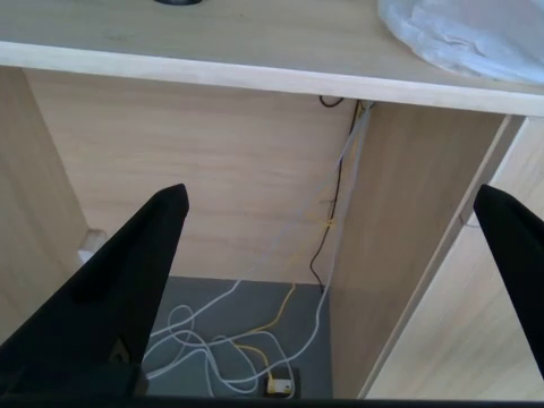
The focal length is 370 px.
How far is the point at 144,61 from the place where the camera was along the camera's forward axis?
0.936 feet

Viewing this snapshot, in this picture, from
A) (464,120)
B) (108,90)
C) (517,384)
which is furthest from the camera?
(108,90)

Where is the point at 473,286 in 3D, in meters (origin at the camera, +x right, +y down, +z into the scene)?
(0.256, 0.105, 0.459)

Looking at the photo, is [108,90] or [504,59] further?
[108,90]

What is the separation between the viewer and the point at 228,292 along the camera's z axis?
4.019 ft

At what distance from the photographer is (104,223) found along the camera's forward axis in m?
1.123

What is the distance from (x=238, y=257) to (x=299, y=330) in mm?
291

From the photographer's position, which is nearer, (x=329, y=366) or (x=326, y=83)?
(x=326, y=83)

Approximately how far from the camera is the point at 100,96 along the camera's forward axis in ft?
2.827

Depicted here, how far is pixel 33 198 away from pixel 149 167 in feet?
0.829

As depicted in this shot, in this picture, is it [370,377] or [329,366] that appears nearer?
[370,377]

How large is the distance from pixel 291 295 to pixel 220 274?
0.802 feet

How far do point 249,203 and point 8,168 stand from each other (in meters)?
0.528

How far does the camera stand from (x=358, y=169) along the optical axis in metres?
0.898

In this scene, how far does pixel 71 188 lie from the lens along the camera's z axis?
3.368 ft

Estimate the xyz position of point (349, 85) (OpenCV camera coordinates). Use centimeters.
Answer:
(5.9, -8.9, 28.3)

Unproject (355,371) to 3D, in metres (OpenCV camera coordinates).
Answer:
(0.178, 0.358, 0.792)

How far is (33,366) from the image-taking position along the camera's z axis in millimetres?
69

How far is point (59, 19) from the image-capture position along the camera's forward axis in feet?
1.126

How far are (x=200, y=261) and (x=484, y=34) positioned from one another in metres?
1.057

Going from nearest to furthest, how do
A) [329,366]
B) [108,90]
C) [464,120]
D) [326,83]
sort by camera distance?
1. [326,83]
2. [464,120]
3. [108,90]
4. [329,366]

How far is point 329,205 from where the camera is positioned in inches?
40.20

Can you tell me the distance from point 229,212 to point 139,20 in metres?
0.742
